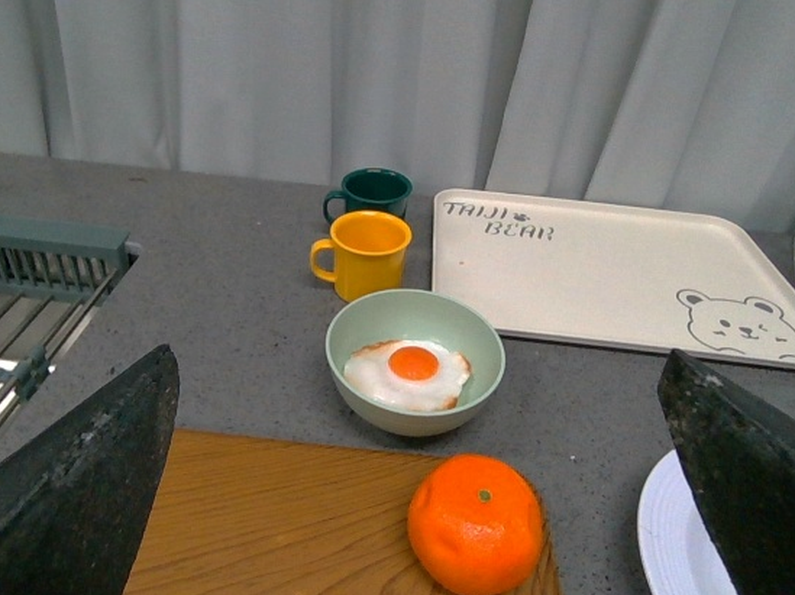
Please estimate the fingertips' distance from the orange at pixel (x=475, y=510). Reply in plain English.
0.245 meters.
